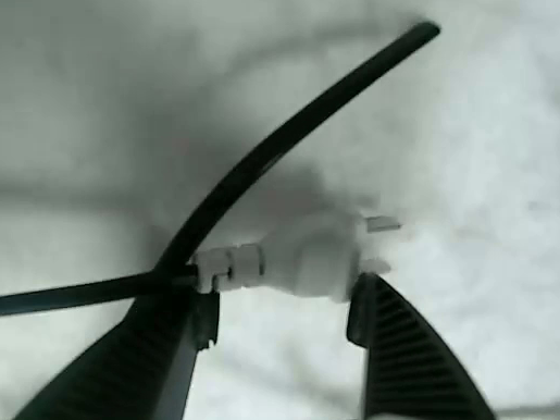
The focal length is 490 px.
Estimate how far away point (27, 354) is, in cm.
11.8
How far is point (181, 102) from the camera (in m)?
0.108
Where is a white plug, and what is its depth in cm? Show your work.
Location: (305, 258)
Opposite edges: (292, 294), (297, 222)
Size in pixels = sqrt((297 - 292)**2 + (294 - 222)**2) = 72 px
Physical size ~ 1.9 cm
Depth = focal length * physical size / size in pixels = 490 * 1.9 / 72 = 12.9 cm
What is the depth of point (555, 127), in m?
0.137
